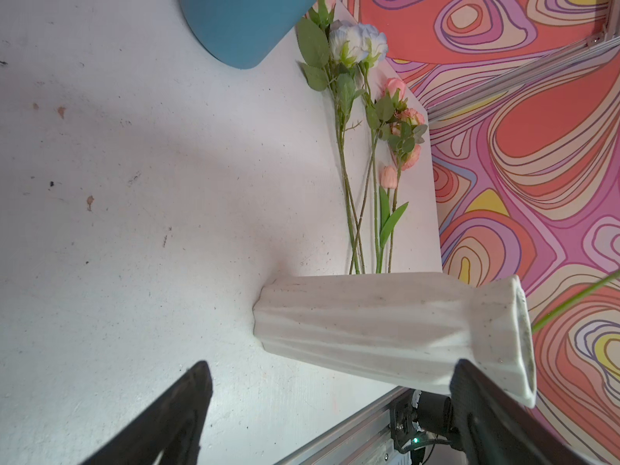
Input: If the white vase at (390,328) and the blue vase at (238,28) traded places, would the white vase at (390,328) then be on the right or left of the blue vase at (238,28) in the photo?
Output: left
Input: Sweeping across the image from its right edge, which of the white vase at (390,328) or the blue vase at (238,28) would the gripper draw level with first?
Output: the white vase
